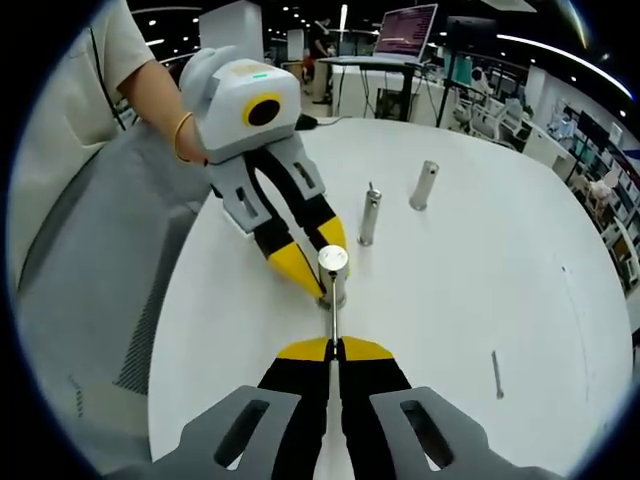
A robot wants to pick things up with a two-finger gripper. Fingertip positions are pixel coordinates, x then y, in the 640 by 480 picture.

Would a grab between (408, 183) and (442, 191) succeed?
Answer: Yes

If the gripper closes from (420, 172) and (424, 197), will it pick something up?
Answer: Yes

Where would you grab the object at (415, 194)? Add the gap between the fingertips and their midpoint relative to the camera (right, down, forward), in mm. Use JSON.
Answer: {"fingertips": [[413, 172], [435, 198]], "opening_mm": 55, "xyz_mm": [116, -74, 236]}

